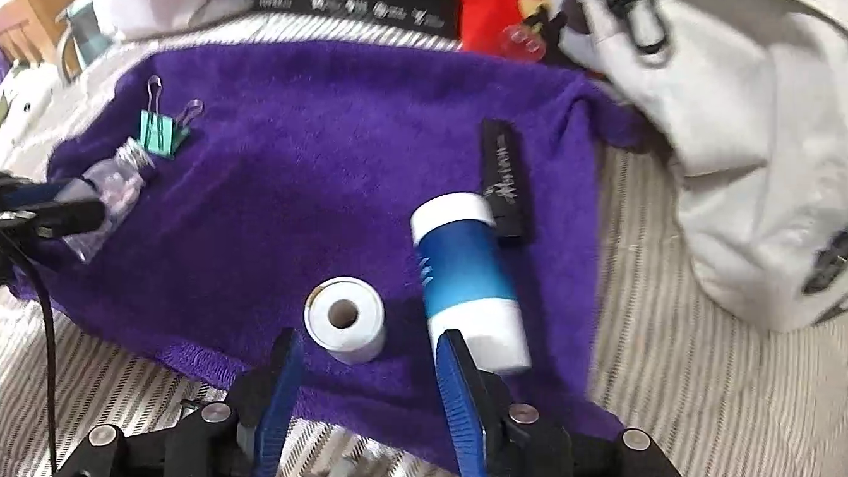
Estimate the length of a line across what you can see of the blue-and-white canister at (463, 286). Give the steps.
True size ≈ 3.4 cm
Edge pixels: (423, 295), (508, 278)
Apparent size = √((508 − 423)² + (295 − 278)²) = 87 px
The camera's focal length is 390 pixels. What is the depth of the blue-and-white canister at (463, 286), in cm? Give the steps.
Depth = focal length × true size ÷ apparent size = 390 × 3.4 ÷ 87 = 15.2 cm
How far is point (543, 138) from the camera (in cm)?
20.7
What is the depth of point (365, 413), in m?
0.124
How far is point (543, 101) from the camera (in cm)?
20.3
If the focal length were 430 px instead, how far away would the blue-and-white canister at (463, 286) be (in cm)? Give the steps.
Depth = focal length × true size ÷ apparent size = 430 × 3.4 ÷ 87 = 16.8 cm
